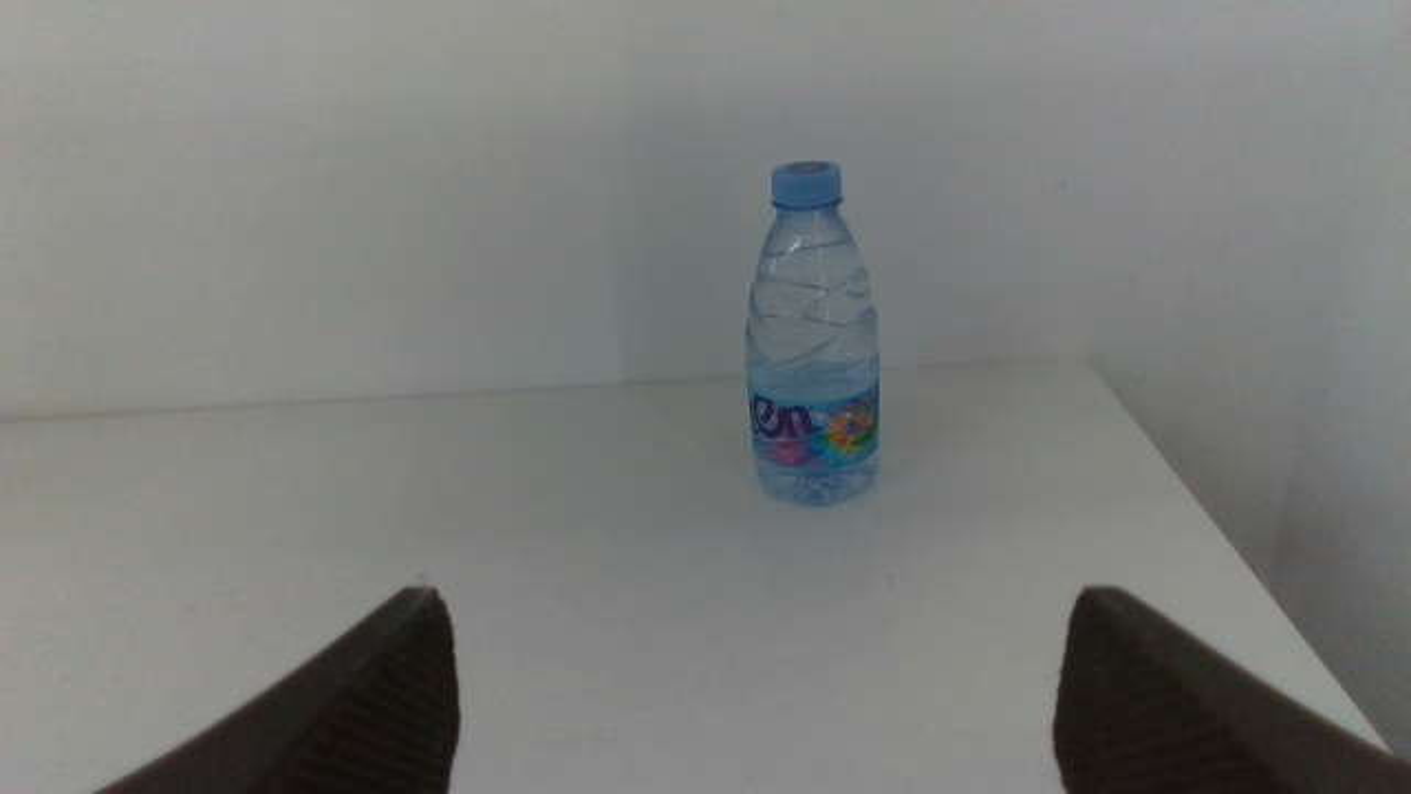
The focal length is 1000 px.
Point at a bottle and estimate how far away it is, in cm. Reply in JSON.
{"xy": [810, 331], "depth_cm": 46.5}
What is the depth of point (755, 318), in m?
0.479
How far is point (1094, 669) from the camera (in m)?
0.107
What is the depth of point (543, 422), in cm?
62.3
